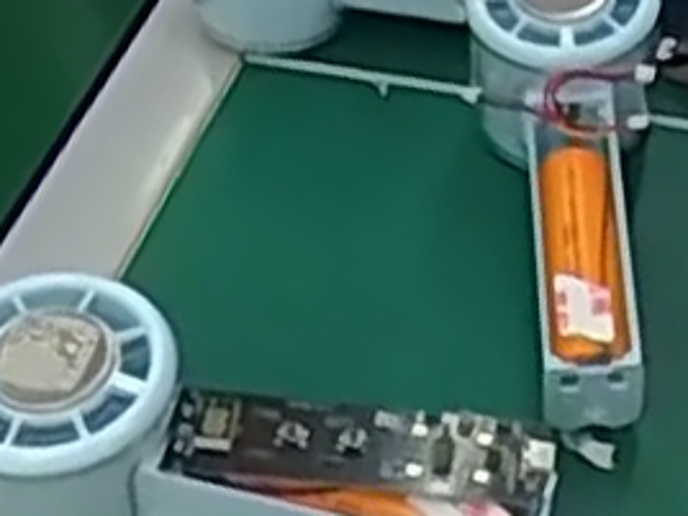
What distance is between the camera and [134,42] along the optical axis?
0.578 m

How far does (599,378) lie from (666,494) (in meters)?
0.036

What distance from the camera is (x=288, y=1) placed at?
537 mm

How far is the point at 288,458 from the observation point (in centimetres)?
39.5

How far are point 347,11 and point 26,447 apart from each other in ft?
0.723

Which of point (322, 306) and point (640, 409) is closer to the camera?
point (640, 409)

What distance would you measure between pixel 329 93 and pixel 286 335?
87 mm

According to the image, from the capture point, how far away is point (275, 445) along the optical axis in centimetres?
39.8

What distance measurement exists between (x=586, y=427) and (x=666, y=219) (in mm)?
81

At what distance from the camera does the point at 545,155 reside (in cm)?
46.4

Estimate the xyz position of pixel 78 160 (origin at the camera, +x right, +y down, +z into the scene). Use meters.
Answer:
(-0.092, -0.035, 0.584)

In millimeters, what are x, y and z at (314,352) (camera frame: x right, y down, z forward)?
(-10, 33, 571)

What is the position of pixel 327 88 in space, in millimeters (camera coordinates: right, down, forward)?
(-6, -57, 552)

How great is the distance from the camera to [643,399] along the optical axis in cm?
43.2

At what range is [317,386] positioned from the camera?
57.1 centimetres

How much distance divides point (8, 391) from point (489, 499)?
0.377 ft

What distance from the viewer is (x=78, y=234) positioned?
58.4 cm

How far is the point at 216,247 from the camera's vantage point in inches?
22.80

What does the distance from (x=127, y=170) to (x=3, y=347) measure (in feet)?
0.620
